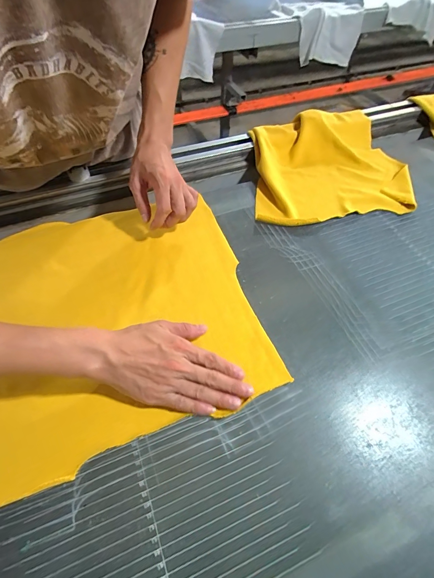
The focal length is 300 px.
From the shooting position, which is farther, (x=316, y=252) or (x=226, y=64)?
(x=226, y=64)

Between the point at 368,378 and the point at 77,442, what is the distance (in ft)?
1.152

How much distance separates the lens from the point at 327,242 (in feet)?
1.681

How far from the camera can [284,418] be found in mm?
348

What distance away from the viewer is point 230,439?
1.096 feet

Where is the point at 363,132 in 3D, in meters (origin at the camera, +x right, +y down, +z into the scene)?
(0.354, -0.379, 0.719)

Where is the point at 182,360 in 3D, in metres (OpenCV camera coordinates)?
(-0.041, 0.084, 0.351)

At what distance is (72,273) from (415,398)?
19.74 inches

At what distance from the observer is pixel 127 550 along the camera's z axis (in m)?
0.281

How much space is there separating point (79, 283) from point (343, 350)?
396mm

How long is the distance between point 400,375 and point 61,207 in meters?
0.607

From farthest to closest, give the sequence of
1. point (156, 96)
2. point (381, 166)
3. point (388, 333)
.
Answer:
point (381, 166), point (156, 96), point (388, 333)

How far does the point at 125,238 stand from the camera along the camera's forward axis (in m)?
0.514

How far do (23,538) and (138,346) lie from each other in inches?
8.10

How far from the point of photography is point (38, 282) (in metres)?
0.450

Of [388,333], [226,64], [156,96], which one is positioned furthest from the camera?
[226,64]

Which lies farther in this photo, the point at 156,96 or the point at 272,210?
the point at 272,210

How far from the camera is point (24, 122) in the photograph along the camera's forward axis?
31.2cm

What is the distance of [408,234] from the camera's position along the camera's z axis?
1.723 ft

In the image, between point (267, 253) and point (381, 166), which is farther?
point (381, 166)

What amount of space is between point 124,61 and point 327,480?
1.546ft

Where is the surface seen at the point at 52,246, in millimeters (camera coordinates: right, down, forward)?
(-278, -71, 502)

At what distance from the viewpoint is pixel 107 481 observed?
0.311m
